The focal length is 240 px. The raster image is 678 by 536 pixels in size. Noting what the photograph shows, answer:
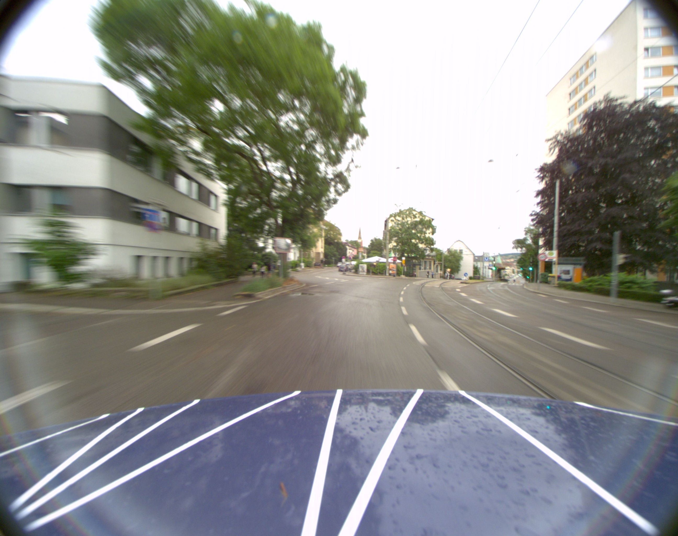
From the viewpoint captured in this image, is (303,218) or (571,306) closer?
(571,306)

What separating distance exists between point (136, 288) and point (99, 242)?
420 cm

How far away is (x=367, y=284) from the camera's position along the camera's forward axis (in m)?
17.6

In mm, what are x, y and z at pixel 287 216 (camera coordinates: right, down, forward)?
(-3264, -3333, 14631)

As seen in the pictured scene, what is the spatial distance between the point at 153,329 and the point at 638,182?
36.9m

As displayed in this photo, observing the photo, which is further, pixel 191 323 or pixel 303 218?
pixel 303 218

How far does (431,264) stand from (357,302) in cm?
5066

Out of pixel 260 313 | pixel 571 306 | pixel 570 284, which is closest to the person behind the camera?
pixel 260 313

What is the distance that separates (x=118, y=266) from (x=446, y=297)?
1686cm

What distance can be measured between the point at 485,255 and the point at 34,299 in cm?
4685

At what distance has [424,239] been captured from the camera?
150 feet

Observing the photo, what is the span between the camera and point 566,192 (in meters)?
28.2

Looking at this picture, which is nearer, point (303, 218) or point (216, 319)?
point (216, 319)

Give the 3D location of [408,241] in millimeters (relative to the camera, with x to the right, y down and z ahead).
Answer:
(13102, -5525, 45381)

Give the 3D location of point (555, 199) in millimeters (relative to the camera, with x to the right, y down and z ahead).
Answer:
(27238, -9010, 30133)

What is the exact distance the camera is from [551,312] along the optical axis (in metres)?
9.45

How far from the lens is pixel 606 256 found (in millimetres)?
23564

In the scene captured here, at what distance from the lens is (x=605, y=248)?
2614 centimetres

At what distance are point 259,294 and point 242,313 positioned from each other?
3313 millimetres

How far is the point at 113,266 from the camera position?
11744mm

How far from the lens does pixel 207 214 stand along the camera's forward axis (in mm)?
22218

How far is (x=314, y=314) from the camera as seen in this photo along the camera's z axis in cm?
784

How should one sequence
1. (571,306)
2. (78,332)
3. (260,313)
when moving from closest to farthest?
(78,332)
(260,313)
(571,306)
